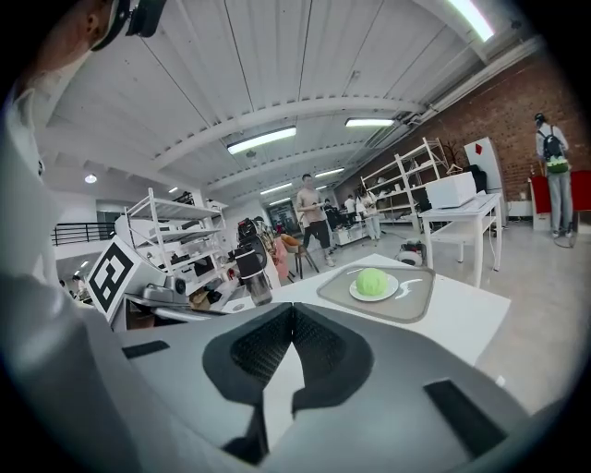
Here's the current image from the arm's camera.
Question: What is the depth value of pixel (275, 299)?
A: 1 foot B: 2 feet
Answer: B

Question: What is the depth value of pixel (183, 147)?
A: 8 feet B: 5 feet
Answer: B

Question: What is the depth value of pixel (234, 188)?
A: 9 feet B: 15 feet
Answer: B

